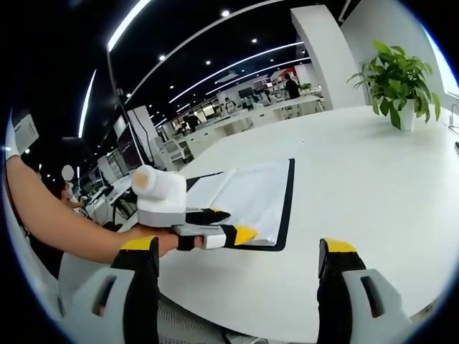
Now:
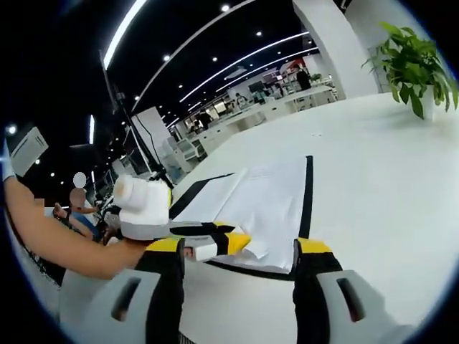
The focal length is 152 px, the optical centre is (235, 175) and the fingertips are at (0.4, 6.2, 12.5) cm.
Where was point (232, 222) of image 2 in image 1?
[227, 210]
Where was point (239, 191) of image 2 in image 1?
[229, 186]
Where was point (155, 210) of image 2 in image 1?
[176, 199]
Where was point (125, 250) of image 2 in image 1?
[139, 236]
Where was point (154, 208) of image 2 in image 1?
[174, 198]
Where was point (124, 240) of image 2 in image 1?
[139, 227]
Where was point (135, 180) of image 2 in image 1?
[157, 171]
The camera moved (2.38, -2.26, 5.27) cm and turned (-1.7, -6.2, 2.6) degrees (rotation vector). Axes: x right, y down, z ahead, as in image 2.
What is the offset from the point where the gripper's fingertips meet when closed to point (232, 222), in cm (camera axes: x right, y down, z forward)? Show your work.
Match in image 1: (227, 210)
Lens distortion: small
Corrected for the turn = (227, 210) rotated by (1.7, 6.2, -2.6) degrees = (245, 205)
Disparity in y = 205 - 222 = -17 px
Pixels from centre = 205 - 175 = 30 px
Depth = (focal length * move down - pixels from centre * move ahead) / disparity = (152 * (-2.26) - 30 * 5.27) / (-17) = (-343.52 - 158.1) / (-17) = -501.62 / (-17) = 29.5 cm
Right of the camera ~ -0.6 cm
Down from the camera ~ 9.4 cm
From the fingertips = (right, down, depth) - fingertips = (-0.6, 9.4, 29.5) - (0.4, 6.2, 12.5) = (-1.0, 3.2, 17.0) cm
Would the fingertips close on that exact spot? no
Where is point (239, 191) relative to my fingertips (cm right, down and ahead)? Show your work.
Match in image 1: (229, 186)
Lens distortion: small
Corrected for the turn = (229, 186) rotated by (1.7, 6.2, -2.6) degrees = (246, 181)
Disparity in y = 181 - 191 = -10 px
Pixels from centre = 181 - 175 = 6 px
Depth = (focal length * move down - pixels from centre * move ahead) / disparity = (152 * (-2.26) - 6 * 5.27) / (-10) = (-343.52 - 31.62) / (-10) = -375.14 / (-10) = 37.5 cm
Right of the camera ~ 0.8 cm
Down from the camera ~ 4.0 cm
From the fingertips = (right, down, depth) - fingertips = (0.8, 4.0, 37.5) - (0.4, 6.2, 12.5) = (0.4, -2.2, 25.0) cm
Would the fingertips close on that exact spot? no
